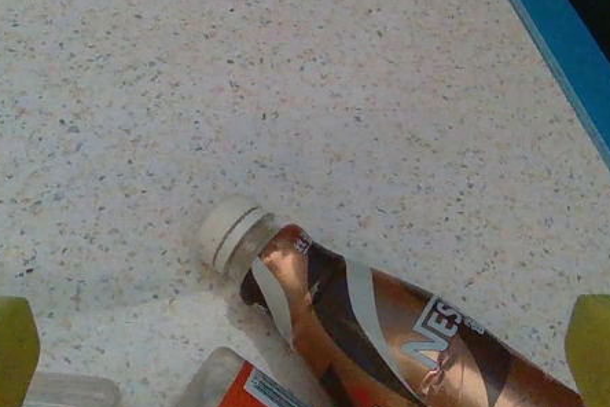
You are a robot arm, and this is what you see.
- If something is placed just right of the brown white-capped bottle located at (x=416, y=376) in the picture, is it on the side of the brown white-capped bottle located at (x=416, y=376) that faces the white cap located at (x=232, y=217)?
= no
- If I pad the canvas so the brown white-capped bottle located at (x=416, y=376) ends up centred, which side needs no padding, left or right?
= left
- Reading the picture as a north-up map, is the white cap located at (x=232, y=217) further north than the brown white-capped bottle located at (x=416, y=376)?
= yes
